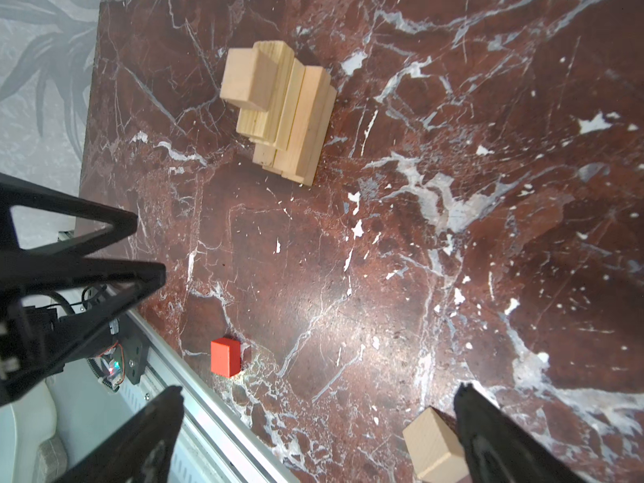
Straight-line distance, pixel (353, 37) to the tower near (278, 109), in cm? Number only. 8.8
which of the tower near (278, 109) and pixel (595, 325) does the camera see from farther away tower near (278, 109)
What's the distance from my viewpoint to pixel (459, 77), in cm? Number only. 18.0
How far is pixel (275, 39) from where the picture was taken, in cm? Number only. 26.1
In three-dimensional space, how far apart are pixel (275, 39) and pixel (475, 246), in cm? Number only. 24.8
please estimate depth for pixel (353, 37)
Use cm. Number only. 21.9
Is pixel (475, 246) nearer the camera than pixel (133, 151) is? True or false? true
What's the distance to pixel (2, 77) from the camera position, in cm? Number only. 46.6
